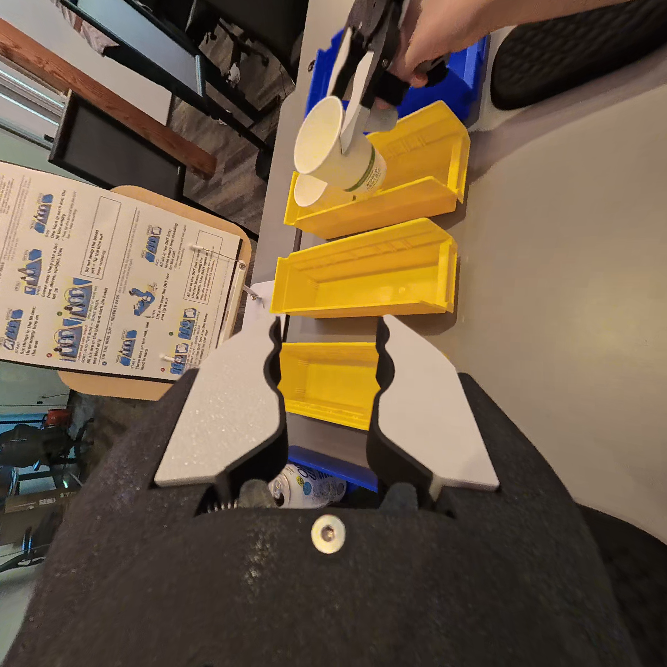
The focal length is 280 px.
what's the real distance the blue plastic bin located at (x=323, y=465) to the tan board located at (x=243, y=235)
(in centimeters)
Somewhere around 42.7 centimeters.
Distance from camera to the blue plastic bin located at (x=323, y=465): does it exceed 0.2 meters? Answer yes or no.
Yes
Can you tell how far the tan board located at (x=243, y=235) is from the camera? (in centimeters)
Approximately 54.0 centimeters.
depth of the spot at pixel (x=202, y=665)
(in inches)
About 1.4 inches from the camera.
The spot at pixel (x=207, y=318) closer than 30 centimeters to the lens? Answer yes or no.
No
